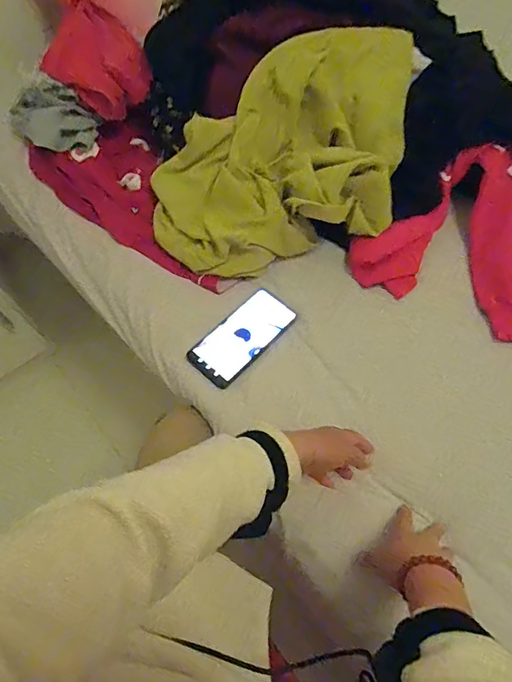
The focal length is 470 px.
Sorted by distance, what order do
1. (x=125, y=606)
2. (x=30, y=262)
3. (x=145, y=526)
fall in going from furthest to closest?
(x=30, y=262) > (x=145, y=526) > (x=125, y=606)

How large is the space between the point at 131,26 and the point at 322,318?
590mm

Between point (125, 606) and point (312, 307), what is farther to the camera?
point (312, 307)

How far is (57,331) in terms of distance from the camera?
1210mm

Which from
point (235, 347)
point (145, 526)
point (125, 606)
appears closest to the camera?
point (125, 606)

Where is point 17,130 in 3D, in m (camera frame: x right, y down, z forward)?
(-0.411, -0.364, 0.807)

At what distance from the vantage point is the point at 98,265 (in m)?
0.74

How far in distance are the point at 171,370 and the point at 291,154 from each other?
14.21 inches

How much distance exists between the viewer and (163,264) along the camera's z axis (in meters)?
0.72

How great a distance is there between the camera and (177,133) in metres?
0.74

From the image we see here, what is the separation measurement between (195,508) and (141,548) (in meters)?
0.06

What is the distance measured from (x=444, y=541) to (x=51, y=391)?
102.2 cm

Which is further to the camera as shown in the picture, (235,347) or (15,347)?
(15,347)

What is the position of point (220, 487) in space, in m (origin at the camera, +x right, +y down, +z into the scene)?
(-0.028, 0.119, 0.380)

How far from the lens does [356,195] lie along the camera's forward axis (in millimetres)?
669

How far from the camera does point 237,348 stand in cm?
66.5

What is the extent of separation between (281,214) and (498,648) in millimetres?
548

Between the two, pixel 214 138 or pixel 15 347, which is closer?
pixel 214 138

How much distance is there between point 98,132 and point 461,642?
0.85 meters

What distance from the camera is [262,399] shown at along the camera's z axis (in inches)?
25.30

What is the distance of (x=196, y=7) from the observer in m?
0.73

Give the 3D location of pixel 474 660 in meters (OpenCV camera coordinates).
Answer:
(0.160, 0.235, 0.343)

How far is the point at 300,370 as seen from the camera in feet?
2.22
